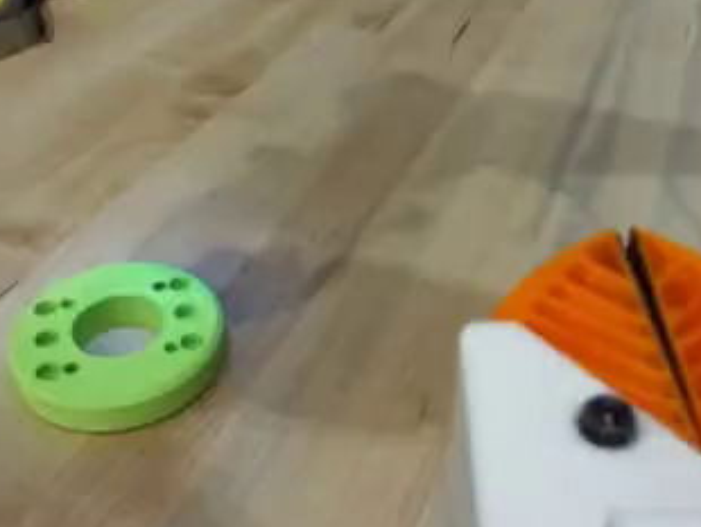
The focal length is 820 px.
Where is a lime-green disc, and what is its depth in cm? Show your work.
Position in the image: (100, 394)
Edges: (10, 347), (222, 347)
Span in pixels = 222 - 10 = 212 px
Real span: about 8.7 cm
Distance from the camera = focal length * real span / span in pixels = 820 * 8.7 / 212 = 33.7 cm
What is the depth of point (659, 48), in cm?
67.0
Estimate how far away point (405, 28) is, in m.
0.66
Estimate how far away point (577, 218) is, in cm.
47.9
